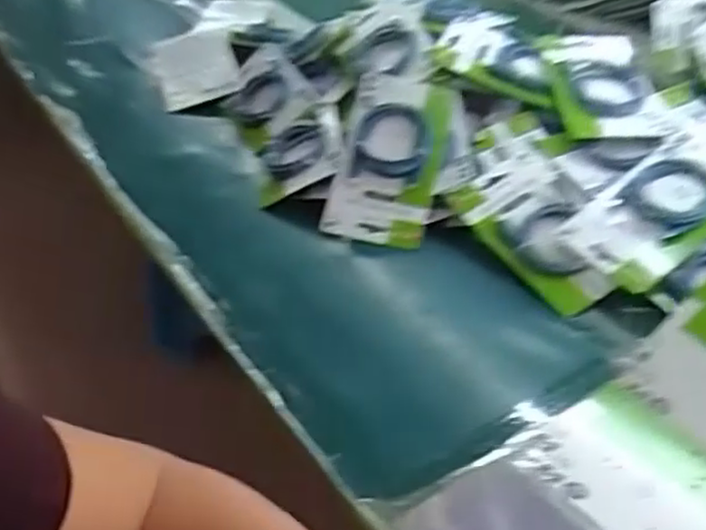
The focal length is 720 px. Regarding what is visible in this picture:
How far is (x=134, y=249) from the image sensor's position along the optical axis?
2.088 metres

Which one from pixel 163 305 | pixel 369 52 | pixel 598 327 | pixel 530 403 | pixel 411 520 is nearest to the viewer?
pixel 411 520

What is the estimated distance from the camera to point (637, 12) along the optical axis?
1229 millimetres

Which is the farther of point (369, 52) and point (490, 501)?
point (369, 52)

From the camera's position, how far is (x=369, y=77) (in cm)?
80.5

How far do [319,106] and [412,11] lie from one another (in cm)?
17.0

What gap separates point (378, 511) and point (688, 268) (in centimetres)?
36.8

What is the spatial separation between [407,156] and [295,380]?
11.16 inches

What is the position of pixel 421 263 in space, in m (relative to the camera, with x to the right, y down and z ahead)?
(0.068, 0.000, 0.724)

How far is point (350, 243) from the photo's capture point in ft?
2.415

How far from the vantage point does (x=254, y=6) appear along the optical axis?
1.217 metres

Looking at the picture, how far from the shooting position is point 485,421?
0.548 metres

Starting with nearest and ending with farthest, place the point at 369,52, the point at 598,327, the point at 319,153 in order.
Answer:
the point at 598,327 < the point at 319,153 < the point at 369,52

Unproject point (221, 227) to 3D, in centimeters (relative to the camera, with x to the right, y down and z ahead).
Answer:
(-13.8, -3.7, 76.6)

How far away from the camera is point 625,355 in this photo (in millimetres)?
587

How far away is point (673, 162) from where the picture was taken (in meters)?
0.697

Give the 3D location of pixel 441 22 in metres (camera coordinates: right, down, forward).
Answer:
(0.104, -0.280, 0.889)

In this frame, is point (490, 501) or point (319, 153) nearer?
point (490, 501)

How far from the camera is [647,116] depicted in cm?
76.5

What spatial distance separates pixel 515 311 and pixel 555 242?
0.077 meters

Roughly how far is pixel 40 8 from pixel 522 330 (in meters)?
1.070

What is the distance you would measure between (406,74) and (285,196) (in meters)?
0.184
